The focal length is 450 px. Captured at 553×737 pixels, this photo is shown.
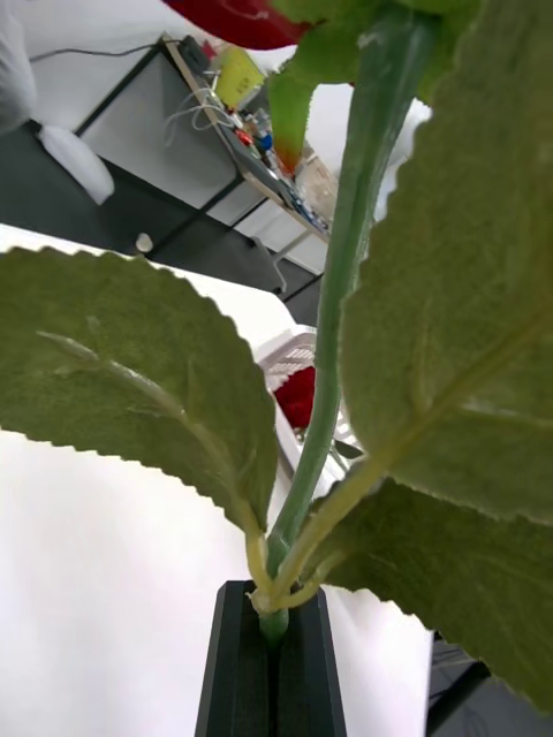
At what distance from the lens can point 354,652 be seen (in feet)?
1.770

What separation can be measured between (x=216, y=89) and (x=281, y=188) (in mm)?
559

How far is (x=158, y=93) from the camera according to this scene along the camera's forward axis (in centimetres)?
213.2

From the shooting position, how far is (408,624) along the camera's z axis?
2.323 feet

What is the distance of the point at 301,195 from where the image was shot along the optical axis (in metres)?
2.651

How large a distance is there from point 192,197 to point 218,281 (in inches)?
93.54

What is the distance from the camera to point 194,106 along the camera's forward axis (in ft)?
7.450

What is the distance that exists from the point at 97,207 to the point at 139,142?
510mm

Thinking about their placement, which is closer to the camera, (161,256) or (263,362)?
(263,362)

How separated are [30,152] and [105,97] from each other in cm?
42.9

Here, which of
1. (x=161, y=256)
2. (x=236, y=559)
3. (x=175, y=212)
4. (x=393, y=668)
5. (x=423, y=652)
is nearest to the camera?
(x=236, y=559)

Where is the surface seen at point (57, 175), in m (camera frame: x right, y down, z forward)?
(-0.949, -0.847, 1.959)

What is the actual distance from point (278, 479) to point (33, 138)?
6.751 feet

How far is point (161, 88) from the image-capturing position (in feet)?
6.921

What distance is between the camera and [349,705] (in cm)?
47.7

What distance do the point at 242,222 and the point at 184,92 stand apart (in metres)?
1.465

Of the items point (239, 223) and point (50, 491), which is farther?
point (239, 223)

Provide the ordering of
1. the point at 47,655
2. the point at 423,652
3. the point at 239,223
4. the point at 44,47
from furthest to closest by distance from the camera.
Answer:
the point at 239,223 > the point at 44,47 > the point at 423,652 > the point at 47,655

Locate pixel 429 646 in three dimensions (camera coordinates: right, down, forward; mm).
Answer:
(253, 454, 730)

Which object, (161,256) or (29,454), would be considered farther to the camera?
(161,256)

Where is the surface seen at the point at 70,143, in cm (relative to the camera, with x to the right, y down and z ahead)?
(-90.5, -100.7, 199.5)

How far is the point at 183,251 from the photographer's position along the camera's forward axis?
2.655 metres

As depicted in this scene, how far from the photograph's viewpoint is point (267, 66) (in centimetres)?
232.0
